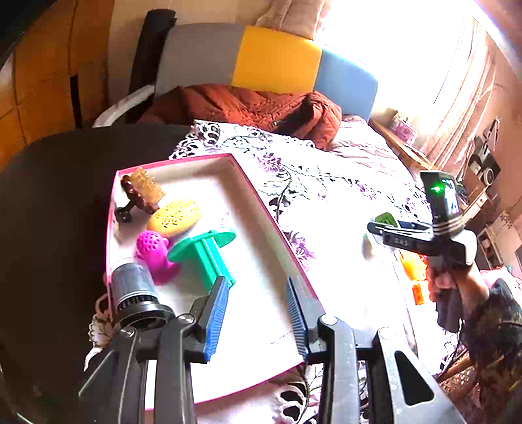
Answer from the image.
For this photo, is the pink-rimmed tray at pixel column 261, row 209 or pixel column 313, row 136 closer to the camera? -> The pink-rimmed tray at pixel column 261, row 209
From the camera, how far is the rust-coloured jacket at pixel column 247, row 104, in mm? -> 661 mm
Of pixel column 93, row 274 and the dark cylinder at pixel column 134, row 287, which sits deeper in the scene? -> Pixel column 93, row 274
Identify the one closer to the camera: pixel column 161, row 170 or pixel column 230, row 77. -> Pixel column 161, row 170
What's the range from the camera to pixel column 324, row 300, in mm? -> 217 mm
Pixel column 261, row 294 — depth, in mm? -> 206 mm
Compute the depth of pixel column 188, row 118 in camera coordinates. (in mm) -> 583 mm
